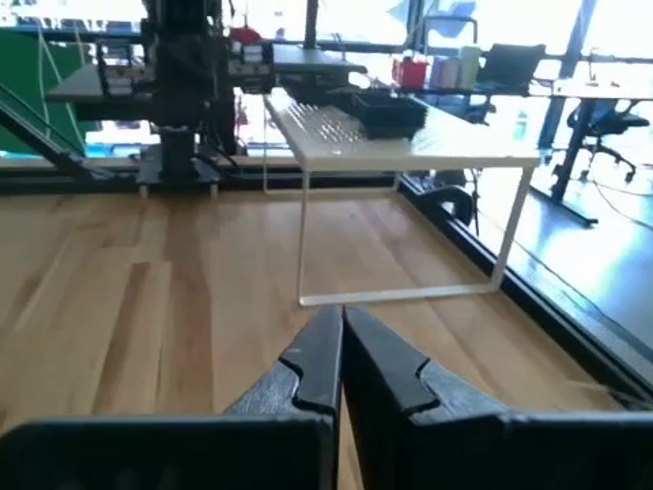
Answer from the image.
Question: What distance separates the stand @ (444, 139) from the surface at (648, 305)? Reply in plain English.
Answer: It comes to 2.187 m.

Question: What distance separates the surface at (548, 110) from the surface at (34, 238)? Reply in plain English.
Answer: It comes to 4.361 m.

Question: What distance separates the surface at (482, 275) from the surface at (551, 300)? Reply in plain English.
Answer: It comes to 0.090 m.

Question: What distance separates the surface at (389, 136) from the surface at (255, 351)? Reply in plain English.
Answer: It comes to 0.247 m.

